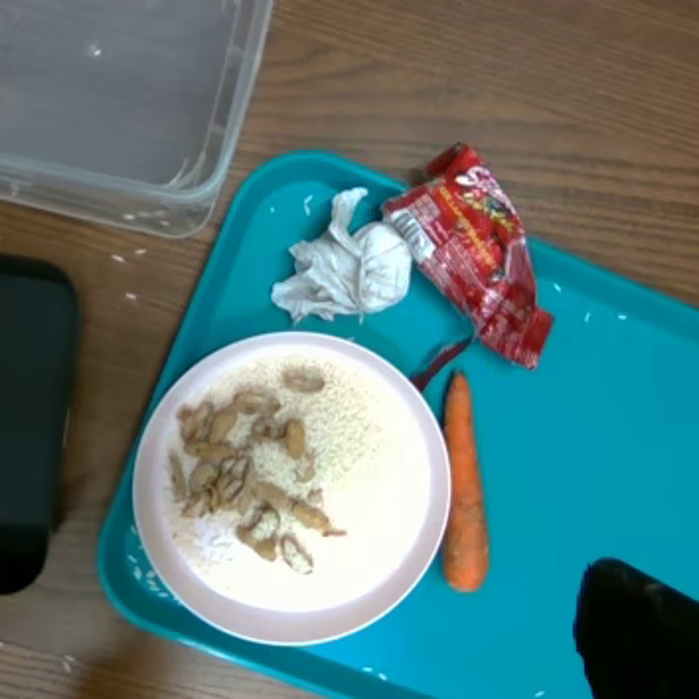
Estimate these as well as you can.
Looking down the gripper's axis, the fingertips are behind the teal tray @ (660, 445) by 270 mm.
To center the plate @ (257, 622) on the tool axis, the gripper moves 10 mm left and 241 mm down.
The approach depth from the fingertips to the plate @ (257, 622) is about 205 mm.
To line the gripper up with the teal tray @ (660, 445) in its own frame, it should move 246 mm right and 157 mm down.
